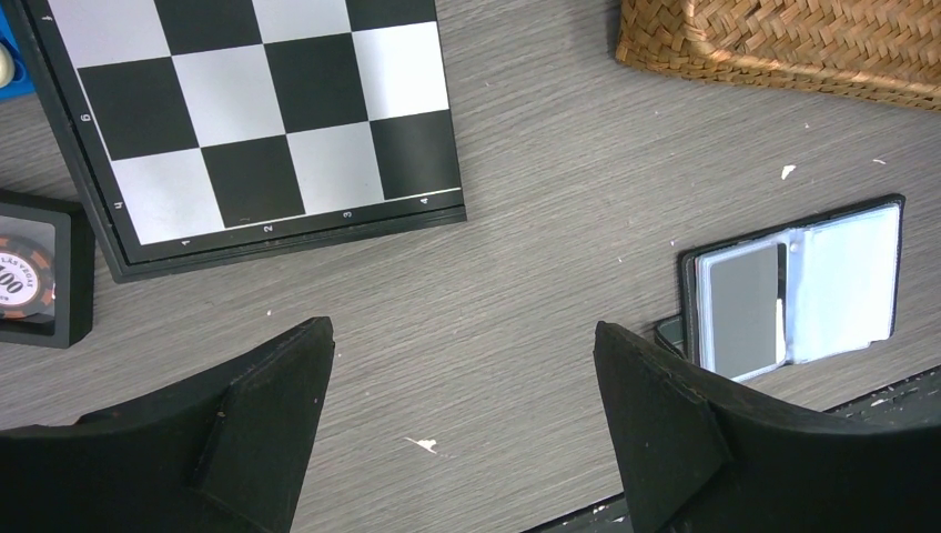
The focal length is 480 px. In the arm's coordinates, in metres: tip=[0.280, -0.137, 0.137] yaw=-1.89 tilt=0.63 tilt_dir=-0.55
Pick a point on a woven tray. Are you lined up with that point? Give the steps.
Woven tray: pixel (853, 49)
Where the gripper would land if lowered vertically: (427, 243)
Error right in the image ≈ 0.247 m
Error up in the image ≈ 0.107 m
Image right, in the arm's axes = (cos(yaw), sin(yaw)) = (cos(-1.89), sin(-1.89)) = (-0.314, -0.949)
Image up, in the arm's axes = (-sin(yaw), cos(yaw)) = (0.949, -0.314)
Move = error right × image right + error up × image up = 0.247 × (-0.314, -0.949) + 0.107 × (0.949, -0.314) = (0.024, -0.268) m
Target = tip + move = (0.280, -0.137) + (0.024, -0.268) = (0.304, -0.405) m
Length of the move = √(0.024² + (-0.268)²) = 0.269 m
Lined up (within 0.02 m)? 0.269 ≥ 0.02, so no
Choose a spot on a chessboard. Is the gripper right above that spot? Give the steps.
Chessboard: pixel (256, 110)
Where the gripper would land if lowered vertically: (427, 243)
Error right in the image ≈ -0.073 m
Error up in the image ≈ 0.068 m
Image right, in the arm's axes = (cos(yaw), sin(yaw)) = (cos(-1.89), sin(-1.89)) = (-0.314, -0.949)
Image up, in the arm's axes = (-sin(yaw), cos(yaw)) = (0.949, -0.314)
Move = error right × image right + error up × image up = -0.073 × (-0.314, -0.949) + 0.068 × (0.949, -0.314) = (0.087, 0.048) m
Target = tip + move = (0.280, -0.137) + (0.087, 0.048) = (0.367, -0.089) m
Length of the move = √(0.087² + 0.048²) = 0.099 m
Lined up (within 0.02 m)? 0.099 ≥ 0.02, so no
